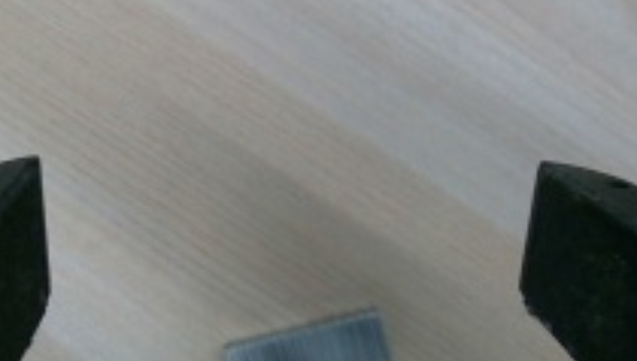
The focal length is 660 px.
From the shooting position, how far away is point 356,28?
0.530 ft

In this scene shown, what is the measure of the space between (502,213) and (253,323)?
6.3 cm

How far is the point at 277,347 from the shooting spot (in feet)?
0.488

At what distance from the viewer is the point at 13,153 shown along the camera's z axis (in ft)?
0.503

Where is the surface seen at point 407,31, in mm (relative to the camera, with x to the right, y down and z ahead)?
(21, -36, 162)

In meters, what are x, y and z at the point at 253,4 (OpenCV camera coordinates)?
(-0.016, -0.043, 0.161)

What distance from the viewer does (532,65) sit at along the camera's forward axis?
6.45 inches

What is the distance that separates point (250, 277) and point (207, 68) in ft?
0.169

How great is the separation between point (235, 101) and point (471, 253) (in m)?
0.066

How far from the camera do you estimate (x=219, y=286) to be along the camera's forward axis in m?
0.154

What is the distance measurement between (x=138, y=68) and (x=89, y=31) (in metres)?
0.016

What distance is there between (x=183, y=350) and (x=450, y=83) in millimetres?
89

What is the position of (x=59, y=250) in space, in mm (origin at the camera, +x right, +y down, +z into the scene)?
(-62, 17, 152)

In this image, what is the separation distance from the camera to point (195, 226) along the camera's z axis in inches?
6.11

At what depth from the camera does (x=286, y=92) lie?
0.522ft

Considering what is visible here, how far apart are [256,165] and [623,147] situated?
8.5cm

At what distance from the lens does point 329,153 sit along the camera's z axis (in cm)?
15.9

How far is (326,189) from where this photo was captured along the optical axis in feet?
0.518
